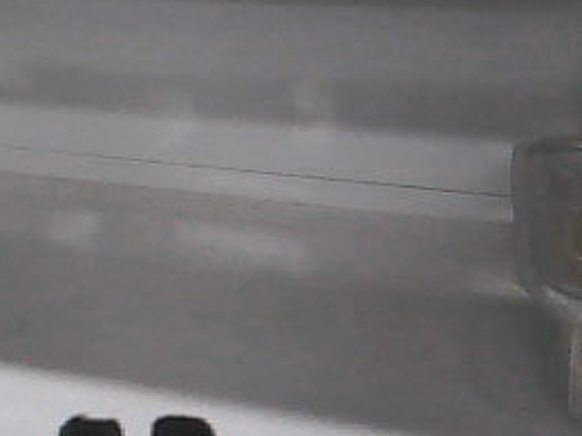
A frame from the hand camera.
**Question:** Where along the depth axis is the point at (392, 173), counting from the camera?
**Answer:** 0.662 meters

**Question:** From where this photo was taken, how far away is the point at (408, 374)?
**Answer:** 0.533 meters

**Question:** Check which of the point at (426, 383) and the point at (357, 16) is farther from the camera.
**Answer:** The point at (357, 16)

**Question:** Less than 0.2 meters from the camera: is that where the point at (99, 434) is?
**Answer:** Yes

